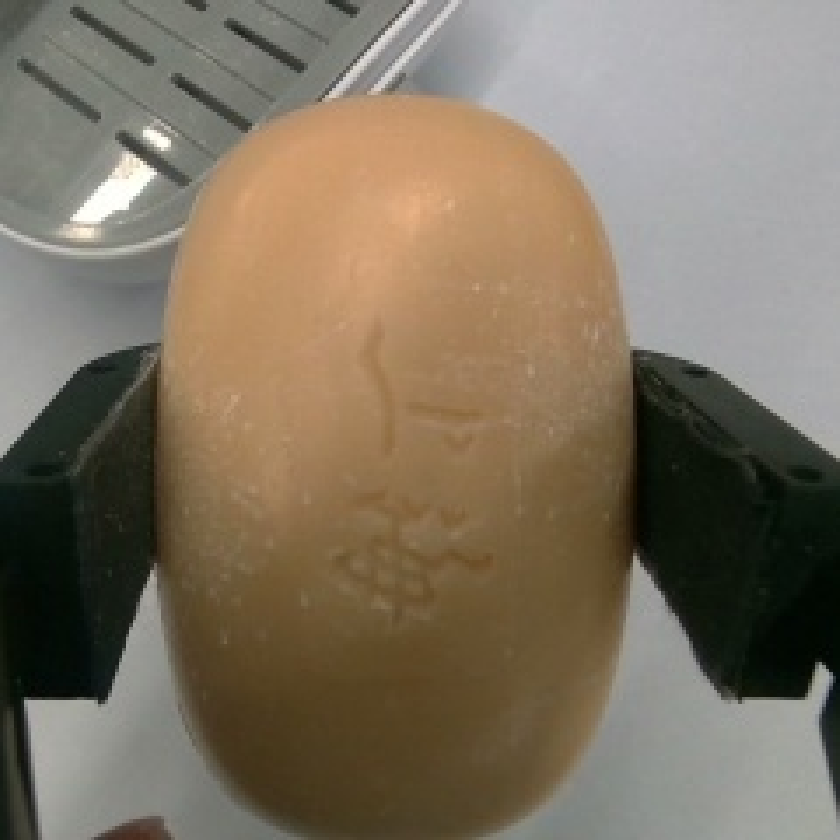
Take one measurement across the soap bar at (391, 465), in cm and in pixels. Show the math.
True size ≈ 5.4 cm
Endpoints: (159, 465), (631, 465)
Size in pixels = 631 − 159 = 472 px
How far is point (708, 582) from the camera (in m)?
0.080
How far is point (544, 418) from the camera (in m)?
0.079
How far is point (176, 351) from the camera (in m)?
0.084
